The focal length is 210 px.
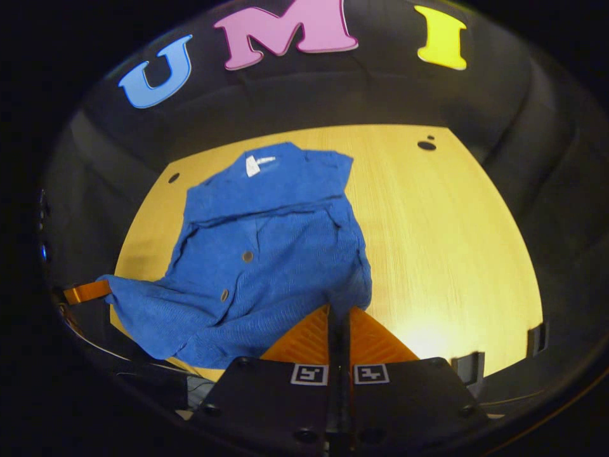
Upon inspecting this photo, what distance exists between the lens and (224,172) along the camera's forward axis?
0.560 m

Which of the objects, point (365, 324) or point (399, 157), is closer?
point (365, 324)

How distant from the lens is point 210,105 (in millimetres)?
491

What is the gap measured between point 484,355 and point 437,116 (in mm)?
734

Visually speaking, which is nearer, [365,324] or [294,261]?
[365,324]

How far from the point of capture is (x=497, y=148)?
1.549ft

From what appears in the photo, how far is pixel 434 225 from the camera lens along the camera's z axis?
315mm

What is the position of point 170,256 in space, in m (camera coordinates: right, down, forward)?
(-0.345, 0.074, 0.429)

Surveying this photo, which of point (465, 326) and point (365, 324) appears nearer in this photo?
point (365, 324)

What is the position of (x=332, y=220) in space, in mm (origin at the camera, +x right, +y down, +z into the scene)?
(49, -16, 359)

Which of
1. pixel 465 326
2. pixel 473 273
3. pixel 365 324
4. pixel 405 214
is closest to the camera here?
pixel 365 324

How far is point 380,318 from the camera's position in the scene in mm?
251

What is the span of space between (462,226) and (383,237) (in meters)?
0.164

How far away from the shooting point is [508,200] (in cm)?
50.4

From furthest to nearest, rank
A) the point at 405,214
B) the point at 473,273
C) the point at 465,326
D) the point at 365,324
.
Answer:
1. the point at 405,214
2. the point at 473,273
3. the point at 465,326
4. the point at 365,324

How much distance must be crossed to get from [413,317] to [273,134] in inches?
27.88

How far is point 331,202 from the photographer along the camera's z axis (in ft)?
1.226

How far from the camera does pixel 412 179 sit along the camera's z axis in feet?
1.292

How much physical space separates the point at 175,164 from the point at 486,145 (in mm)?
1298

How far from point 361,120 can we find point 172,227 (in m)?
0.675

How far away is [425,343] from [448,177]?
1.338ft

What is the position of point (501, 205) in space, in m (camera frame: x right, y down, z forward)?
(0.441, -0.065, 0.295)

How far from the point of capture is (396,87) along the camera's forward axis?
0.399 metres
